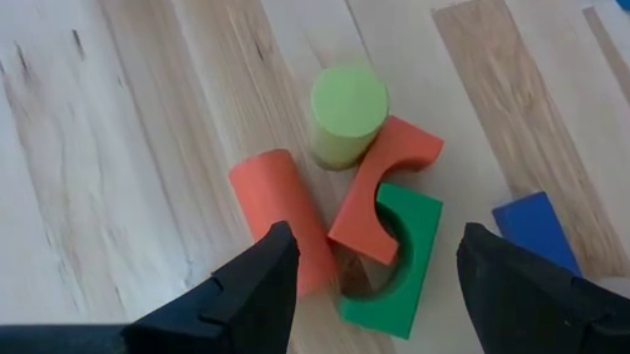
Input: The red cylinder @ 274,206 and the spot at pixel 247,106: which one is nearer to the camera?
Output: the red cylinder @ 274,206
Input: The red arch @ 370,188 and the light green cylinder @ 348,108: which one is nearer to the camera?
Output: the light green cylinder
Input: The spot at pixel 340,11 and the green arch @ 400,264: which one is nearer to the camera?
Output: the green arch @ 400,264
